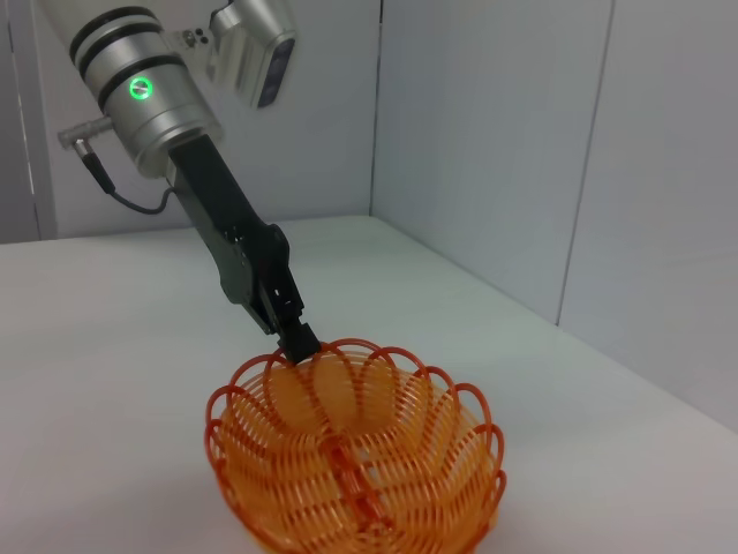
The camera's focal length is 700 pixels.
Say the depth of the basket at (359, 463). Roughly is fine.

16 inches or so.

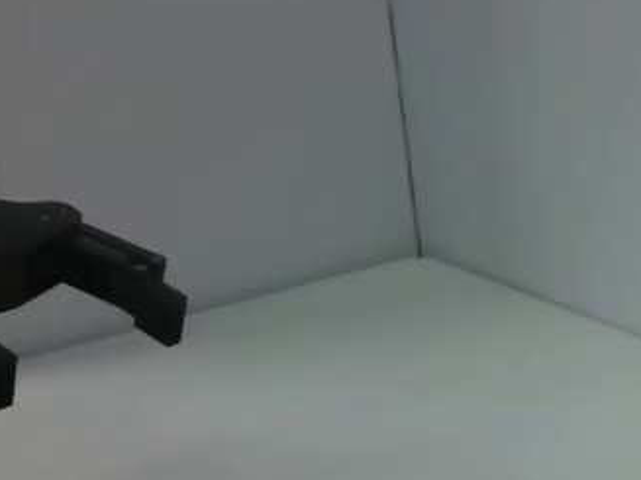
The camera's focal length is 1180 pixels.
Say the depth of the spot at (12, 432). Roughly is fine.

29 inches or so.

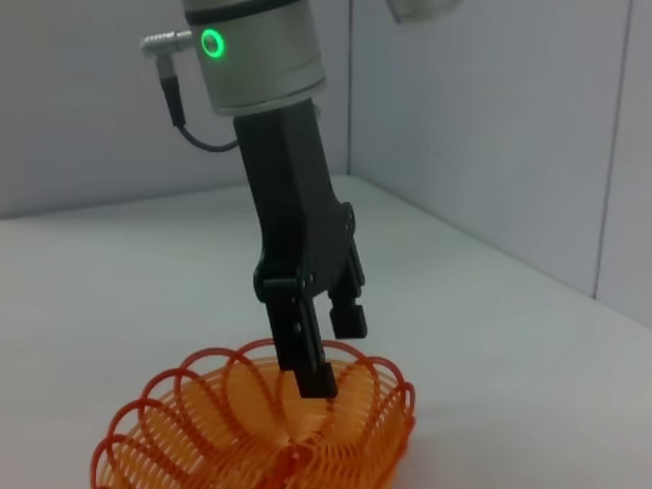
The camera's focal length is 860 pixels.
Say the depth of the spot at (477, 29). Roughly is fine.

28 inches or so.

